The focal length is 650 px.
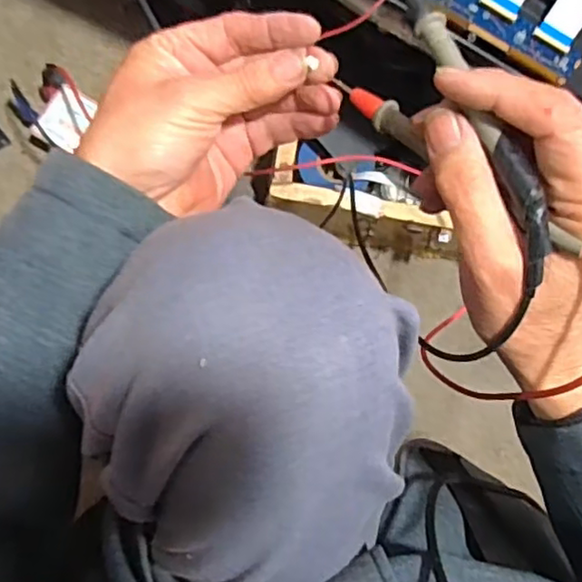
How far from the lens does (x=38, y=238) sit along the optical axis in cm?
30.1

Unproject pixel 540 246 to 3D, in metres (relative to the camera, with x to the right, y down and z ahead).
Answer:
(0.094, -0.017, 0.231)

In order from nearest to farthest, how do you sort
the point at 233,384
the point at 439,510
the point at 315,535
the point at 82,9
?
1. the point at 233,384
2. the point at 315,535
3. the point at 439,510
4. the point at 82,9

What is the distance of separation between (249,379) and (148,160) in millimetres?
143

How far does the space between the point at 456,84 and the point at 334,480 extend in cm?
14.7

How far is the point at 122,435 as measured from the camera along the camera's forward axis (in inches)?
8.96

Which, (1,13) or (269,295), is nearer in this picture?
(269,295)

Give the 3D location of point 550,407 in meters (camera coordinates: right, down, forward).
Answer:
(0.116, 0.052, 0.280)

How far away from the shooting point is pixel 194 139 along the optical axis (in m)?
0.311

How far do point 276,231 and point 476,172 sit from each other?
8.0 cm

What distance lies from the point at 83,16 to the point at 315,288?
56.6 centimetres

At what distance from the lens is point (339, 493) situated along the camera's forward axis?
0.752 ft

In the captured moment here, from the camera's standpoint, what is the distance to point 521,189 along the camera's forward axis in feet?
0.752

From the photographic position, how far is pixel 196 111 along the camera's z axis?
30.7 cm

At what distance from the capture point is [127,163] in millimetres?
300

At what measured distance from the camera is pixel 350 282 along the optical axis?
21.4 centimetres

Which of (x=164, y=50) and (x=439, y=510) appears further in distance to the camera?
(x=439, y=510)

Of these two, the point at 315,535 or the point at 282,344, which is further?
the point at 315,535

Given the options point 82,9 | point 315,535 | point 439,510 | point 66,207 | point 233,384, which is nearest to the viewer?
point 233,384

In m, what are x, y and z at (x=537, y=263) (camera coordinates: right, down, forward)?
(0.093, -0.010, 0.234)

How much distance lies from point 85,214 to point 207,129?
0.220 ft

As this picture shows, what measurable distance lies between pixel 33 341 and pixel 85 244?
4.6cm

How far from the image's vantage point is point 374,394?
8.38 inches
